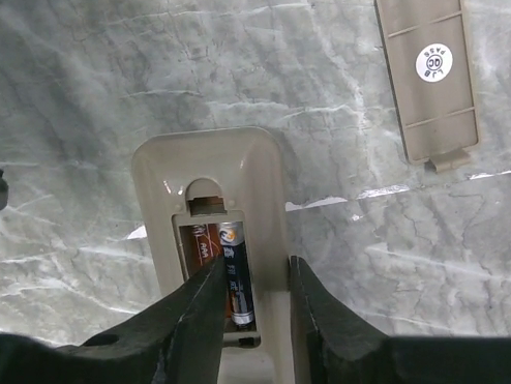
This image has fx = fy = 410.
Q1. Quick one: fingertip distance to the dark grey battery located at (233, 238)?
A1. 1.8 centimeters

